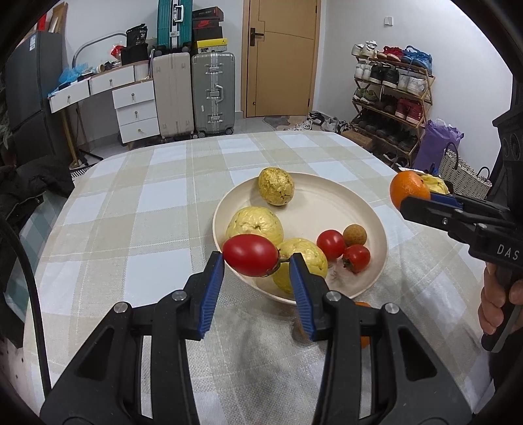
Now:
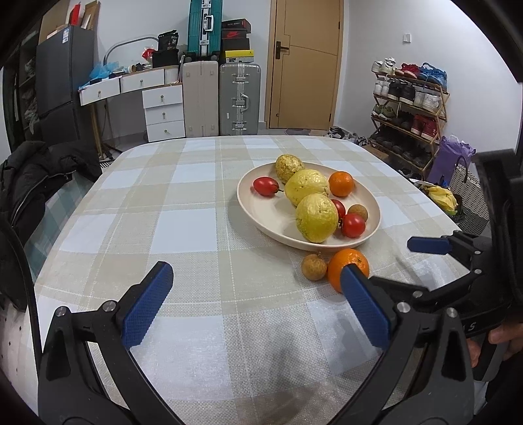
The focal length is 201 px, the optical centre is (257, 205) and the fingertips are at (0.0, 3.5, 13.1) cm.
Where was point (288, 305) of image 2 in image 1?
[288, 372]
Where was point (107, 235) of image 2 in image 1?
[76, 291]
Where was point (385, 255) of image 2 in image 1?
[392, 289]
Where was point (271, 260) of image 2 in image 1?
[263, 318]
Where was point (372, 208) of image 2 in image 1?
[372, 225]
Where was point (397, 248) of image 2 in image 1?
[403, 275]
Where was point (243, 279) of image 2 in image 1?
[233, 347]
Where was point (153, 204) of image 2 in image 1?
[119, 246]
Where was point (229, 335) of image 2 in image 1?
[228, 410]
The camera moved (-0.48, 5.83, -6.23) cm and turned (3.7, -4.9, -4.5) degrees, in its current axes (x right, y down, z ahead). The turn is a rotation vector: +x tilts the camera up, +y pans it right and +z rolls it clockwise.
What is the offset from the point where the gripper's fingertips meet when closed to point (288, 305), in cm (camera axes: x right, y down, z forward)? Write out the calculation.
In image 1: (288, 372)
Lens distortion: too large to triangulate
Depth by eye ≈ 18.1 cm
Right of the camera ≈ 3.2 cm
Down from the camera ≈ 10.1 cm
Offset = (right, down, depth) - fingertips = (3.2, 10.1, 18.1) - (0.0, 3.5, 13.1) = (3.2, 6.6, 5.0) cm
Between the fingers? no
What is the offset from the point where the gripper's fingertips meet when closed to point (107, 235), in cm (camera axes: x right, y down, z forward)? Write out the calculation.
In image 1: (76, 291)
Lens distortion: too large to triangulate
Depth by eye ≈ 23.1 cm
Right of the camera ≈ -21.8 cm
Down from the camera ≈ 4.4 cm
Offset = (right, down, depth) - fingertips = (-21.8, 4.4, 23.1) - (0.0, 3.5, 13.1) = (-21.8, 0.9, 10.0) cm
Between the fingers? no
